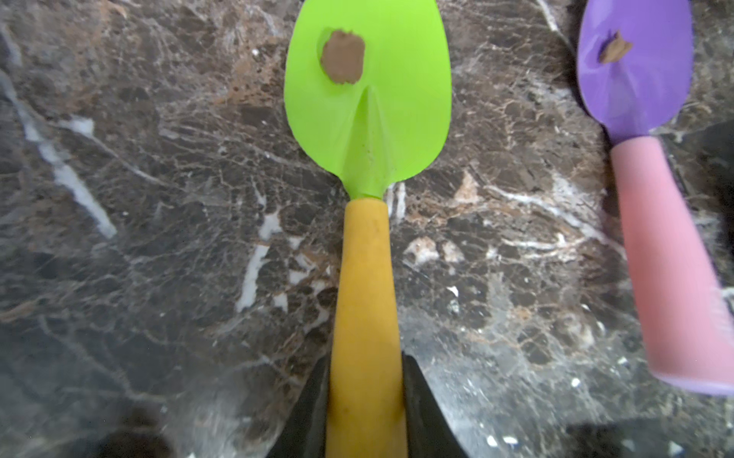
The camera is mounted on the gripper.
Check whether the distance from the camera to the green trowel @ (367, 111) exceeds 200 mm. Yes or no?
No
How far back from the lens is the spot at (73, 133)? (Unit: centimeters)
9.8 cm
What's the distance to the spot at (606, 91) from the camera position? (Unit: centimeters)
13.6 cm
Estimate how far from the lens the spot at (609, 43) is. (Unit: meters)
0.135 m
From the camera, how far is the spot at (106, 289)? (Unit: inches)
3.8 in
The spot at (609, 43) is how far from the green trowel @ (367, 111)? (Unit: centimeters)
14.2 cm
